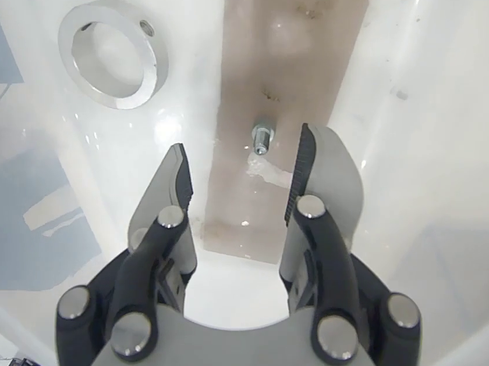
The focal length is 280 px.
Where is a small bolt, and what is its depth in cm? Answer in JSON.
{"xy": [262, 139], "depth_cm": 15.3}
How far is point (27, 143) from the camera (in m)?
0.18
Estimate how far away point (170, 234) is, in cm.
8.3
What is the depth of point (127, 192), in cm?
20.2
